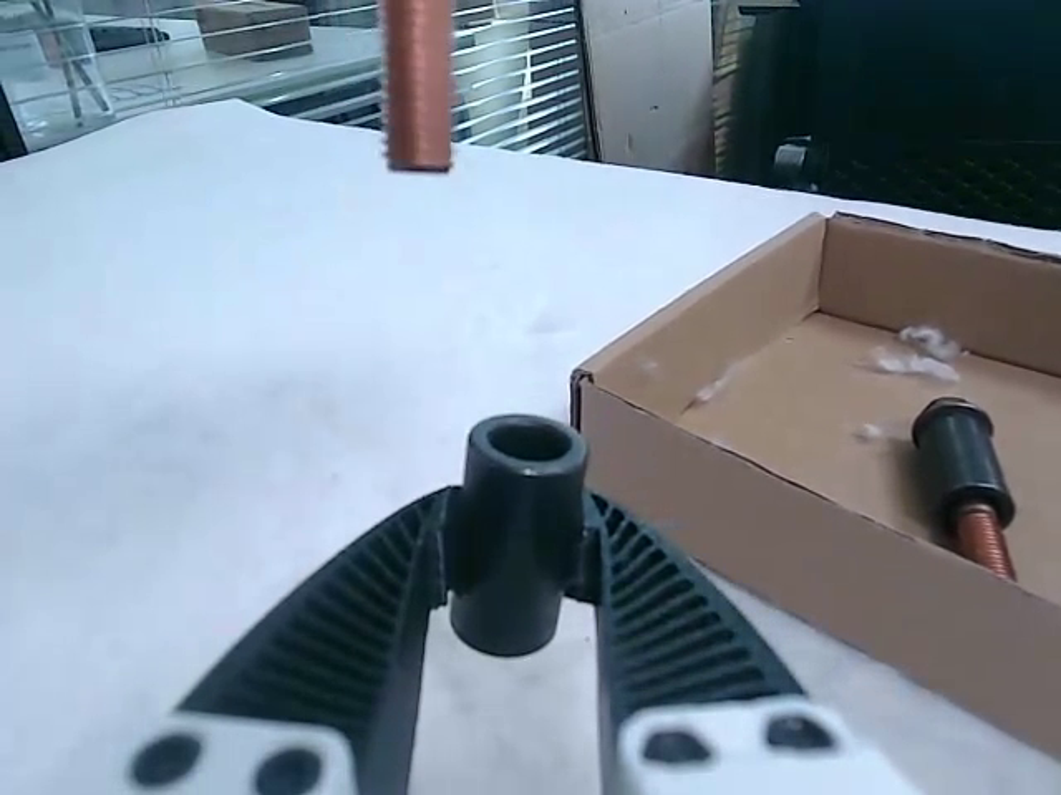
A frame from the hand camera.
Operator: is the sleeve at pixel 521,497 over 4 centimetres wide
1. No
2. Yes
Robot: 1
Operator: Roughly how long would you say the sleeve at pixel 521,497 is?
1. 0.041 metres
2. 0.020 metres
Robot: 1
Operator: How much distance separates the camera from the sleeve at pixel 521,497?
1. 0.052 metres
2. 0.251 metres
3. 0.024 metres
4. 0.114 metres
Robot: 4
